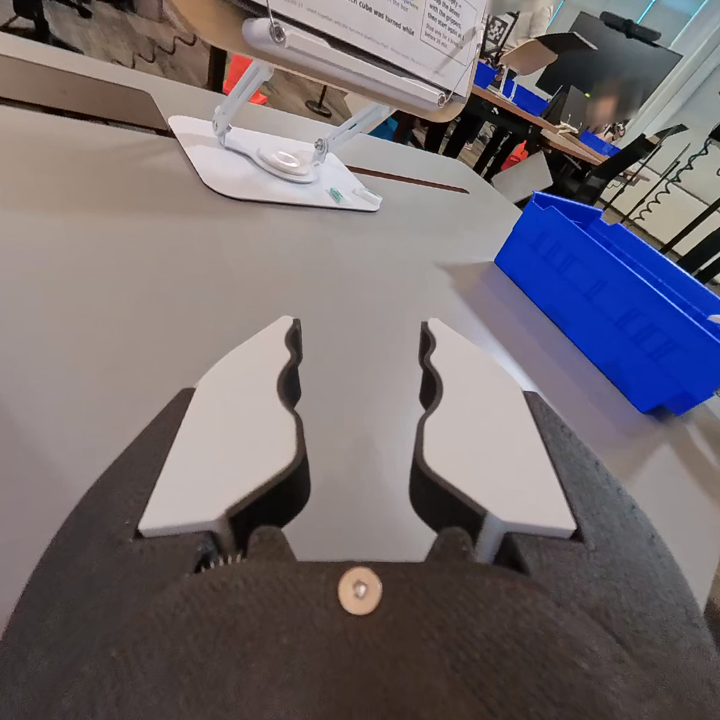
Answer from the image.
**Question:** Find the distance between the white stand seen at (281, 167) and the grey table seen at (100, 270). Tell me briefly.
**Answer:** Somewhere around 9.9 in.

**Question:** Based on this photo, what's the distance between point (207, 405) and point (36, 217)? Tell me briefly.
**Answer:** Roughly 10.0 in.

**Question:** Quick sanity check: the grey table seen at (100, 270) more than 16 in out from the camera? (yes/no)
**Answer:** No.

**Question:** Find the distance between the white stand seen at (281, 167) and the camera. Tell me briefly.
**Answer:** The depth is 16.0 in.

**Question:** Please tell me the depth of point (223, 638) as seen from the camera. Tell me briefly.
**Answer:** I'd say 1.9 in.

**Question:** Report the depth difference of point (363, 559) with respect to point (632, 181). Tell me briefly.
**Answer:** Depth difference is -134.6 in.

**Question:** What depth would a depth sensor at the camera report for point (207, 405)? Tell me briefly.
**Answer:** Around 3.4 in.

